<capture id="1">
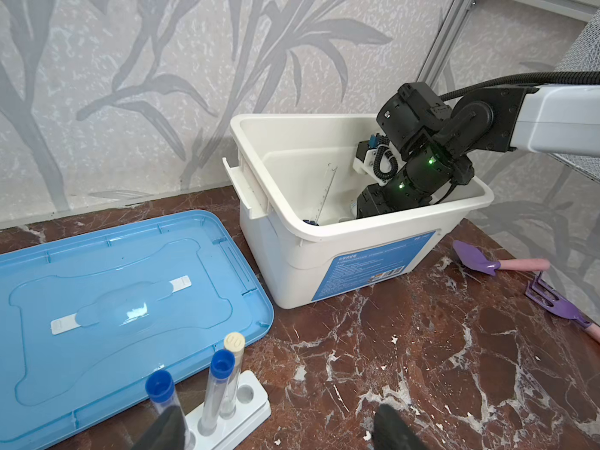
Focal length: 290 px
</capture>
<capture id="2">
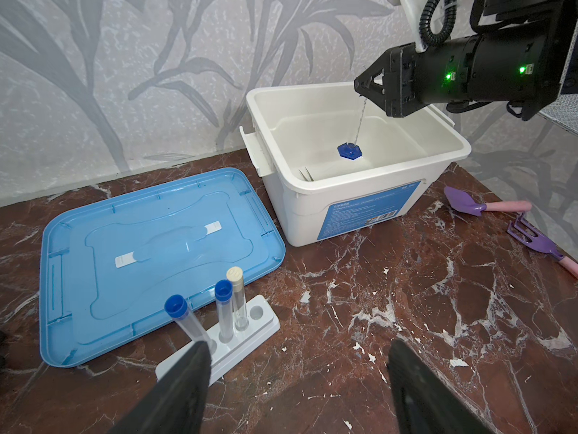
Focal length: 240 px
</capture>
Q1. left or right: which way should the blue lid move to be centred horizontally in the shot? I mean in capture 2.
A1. Right.

